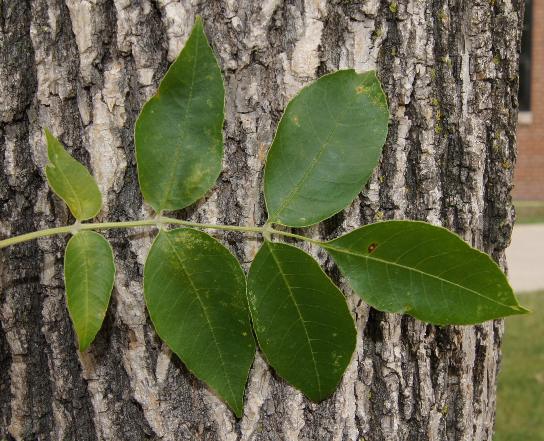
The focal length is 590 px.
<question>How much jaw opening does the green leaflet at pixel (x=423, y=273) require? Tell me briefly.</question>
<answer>The real width of the green leaflet at pixel (x=423, y=273) is roughly 4.8 cm.</answer>
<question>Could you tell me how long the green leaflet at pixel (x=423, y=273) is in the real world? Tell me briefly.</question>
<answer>The object referred to as the green leaflet at pixel (x=423, y=273) is roughly 11.3 cm long.</answer>
